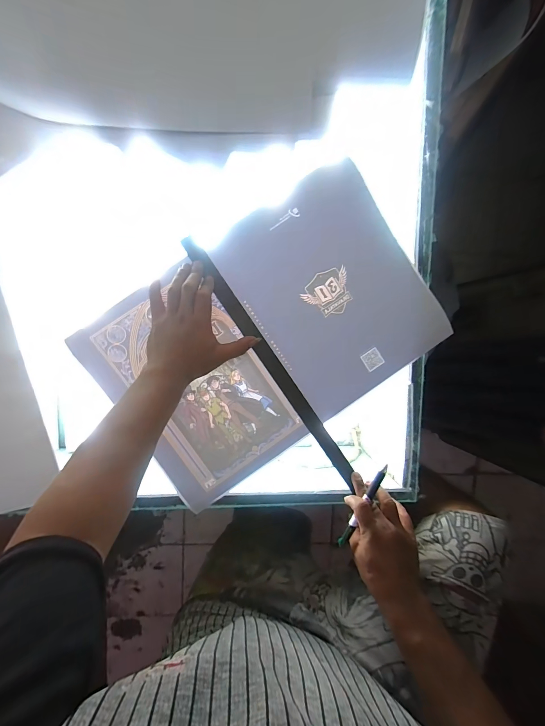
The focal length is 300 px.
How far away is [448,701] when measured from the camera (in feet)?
1.025

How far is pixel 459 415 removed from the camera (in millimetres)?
1022

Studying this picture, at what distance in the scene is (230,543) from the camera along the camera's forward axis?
602mm

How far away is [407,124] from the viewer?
446 mm

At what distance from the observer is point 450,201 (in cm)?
123.7

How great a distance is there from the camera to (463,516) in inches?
17.46

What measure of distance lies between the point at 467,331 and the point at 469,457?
52.7 cm

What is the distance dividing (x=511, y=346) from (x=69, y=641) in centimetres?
106.3

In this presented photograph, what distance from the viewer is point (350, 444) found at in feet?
2.216

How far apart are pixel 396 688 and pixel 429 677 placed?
6.7 centimetres

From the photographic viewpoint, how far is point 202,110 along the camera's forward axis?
0.515m

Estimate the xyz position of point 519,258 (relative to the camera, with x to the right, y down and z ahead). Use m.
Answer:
(0.899, -0.380, 1.088)

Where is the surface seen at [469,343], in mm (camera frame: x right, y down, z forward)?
(664, -65, 1006)

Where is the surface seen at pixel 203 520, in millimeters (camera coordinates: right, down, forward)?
(-268, 609, 1154)

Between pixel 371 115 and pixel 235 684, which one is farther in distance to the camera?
pixel 371 115

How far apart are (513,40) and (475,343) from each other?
2.362 feet

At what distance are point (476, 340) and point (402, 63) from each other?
0.810 m

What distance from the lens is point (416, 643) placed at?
343mm

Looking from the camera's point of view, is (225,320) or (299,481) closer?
(225,320)

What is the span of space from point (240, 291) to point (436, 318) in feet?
0.984

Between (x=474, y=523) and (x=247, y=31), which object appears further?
(x=247, y=31)

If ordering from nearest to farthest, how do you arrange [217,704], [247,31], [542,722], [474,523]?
[217,704] < [474,523] < [247,31] < [542,722]

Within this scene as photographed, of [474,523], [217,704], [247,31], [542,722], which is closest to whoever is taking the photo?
[217,704]
